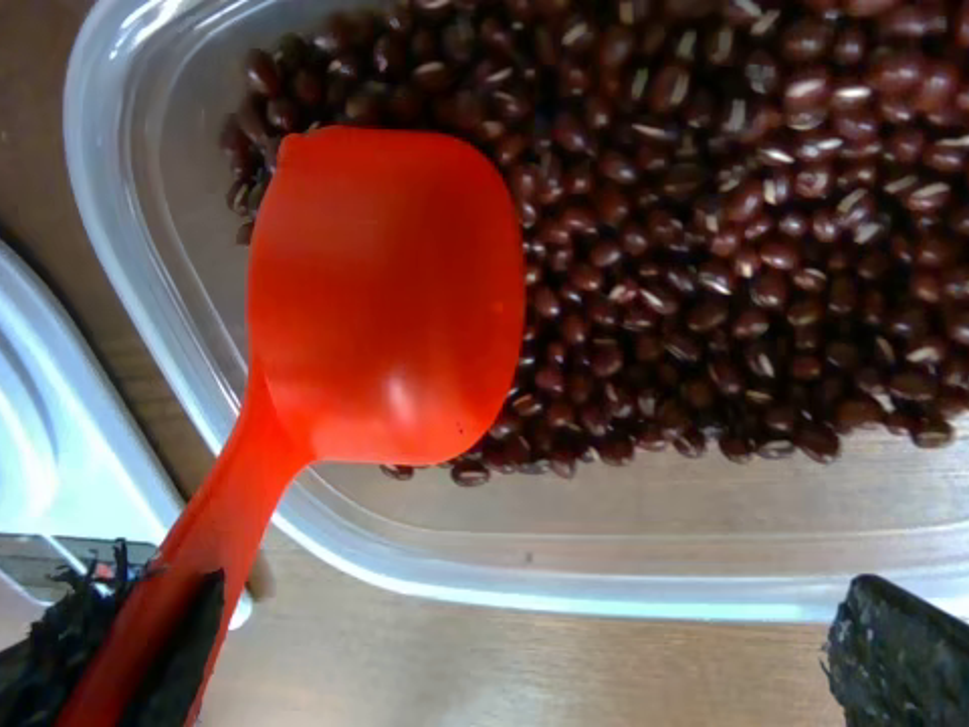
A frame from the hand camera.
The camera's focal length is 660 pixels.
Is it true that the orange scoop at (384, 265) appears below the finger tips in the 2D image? no
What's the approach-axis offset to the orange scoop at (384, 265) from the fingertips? about 2.0 cm
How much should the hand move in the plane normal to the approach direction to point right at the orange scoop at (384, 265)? 2.1 cm to the left; 4.5 cm up
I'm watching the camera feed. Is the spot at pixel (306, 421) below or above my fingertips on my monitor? above
